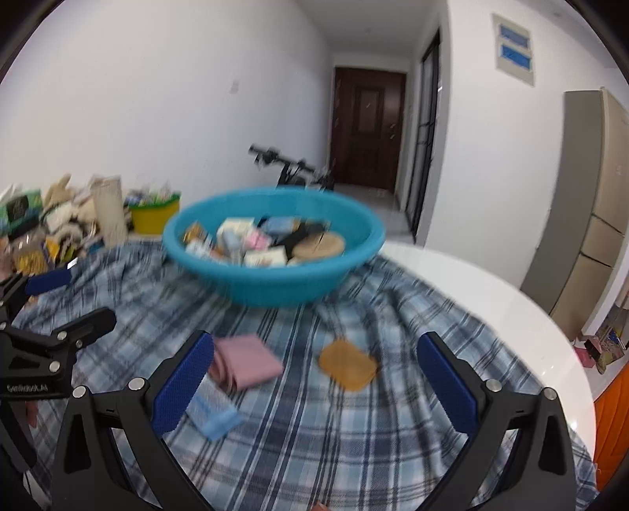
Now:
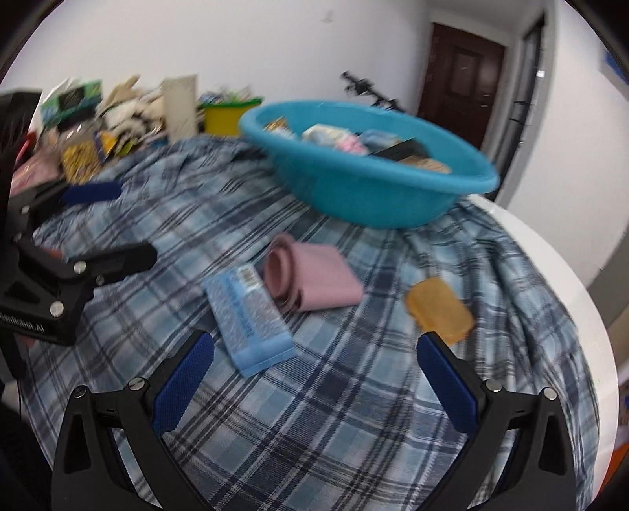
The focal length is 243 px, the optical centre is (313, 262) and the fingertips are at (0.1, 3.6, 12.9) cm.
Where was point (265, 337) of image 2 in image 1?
[219, 412]
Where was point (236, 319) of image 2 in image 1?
[196, 403]
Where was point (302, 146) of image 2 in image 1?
[211, 265]
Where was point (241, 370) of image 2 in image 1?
[209, 437]
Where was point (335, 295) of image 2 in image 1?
[261, 372]
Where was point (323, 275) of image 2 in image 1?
[249, 360]
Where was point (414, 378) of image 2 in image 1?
[335, 418]
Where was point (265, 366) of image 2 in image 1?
[225, 431]
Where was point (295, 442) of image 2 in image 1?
[261, 478]
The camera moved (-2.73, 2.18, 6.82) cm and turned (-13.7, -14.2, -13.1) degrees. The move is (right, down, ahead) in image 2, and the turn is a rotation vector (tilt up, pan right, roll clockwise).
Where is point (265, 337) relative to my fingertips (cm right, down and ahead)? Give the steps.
Same point in image 1: (219, 412)
Lens distortion: too large to triangulate
Depth ≈ 14.4 cm
Right of the camera ≈ -3.0 cm
Down from the camera ≈ 4.6 cm
Offset = (right, down, depth) − fingertips = (-3.0, 4.6, 14.4) − (0.1, 3.6, 12.9) = (-3.1, 1.0, 1.5) cm
Between the fingers? maybe
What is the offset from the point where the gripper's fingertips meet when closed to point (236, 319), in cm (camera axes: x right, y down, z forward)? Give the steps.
Same point in image 1: (196, 403)
Lens distortion: too large to triangulate
Depth ≈ 15.1 cm
Right of the camera ≈ -5.0 cm
Down from the camera ≈ 3.7 cm
Offset = (right, down, depth) − fingertips = (-5.0, 3.7, 15.1) − (0.1, 3.6, 12.9) = (-5.1, 0.1, 2.2) cm
Between the fingers? no
